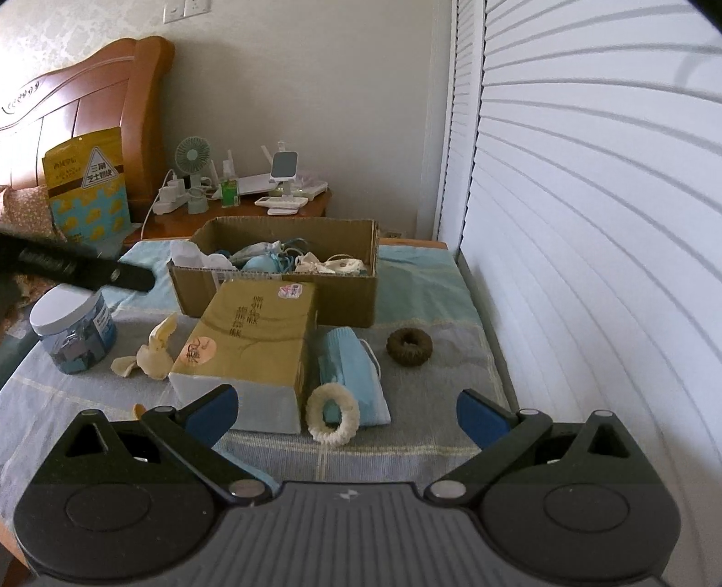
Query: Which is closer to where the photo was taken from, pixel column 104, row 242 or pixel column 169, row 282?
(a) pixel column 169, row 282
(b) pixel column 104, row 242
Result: (a) pixel column 169, row 282
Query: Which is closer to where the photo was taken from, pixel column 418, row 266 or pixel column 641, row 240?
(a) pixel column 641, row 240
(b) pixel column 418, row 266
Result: (a) pixel column 641, row 240
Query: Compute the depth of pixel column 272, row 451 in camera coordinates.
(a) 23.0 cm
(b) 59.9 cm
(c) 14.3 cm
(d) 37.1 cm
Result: (a) 23.0 cm
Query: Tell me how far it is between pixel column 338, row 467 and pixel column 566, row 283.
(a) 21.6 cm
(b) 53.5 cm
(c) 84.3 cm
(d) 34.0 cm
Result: (a) 21.6 cm
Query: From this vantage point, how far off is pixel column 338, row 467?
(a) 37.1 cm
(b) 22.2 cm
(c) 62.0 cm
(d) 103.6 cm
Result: (b) 22.2 cm
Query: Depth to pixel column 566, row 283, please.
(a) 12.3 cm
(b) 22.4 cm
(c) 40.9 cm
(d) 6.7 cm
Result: (b) 22.4 cm
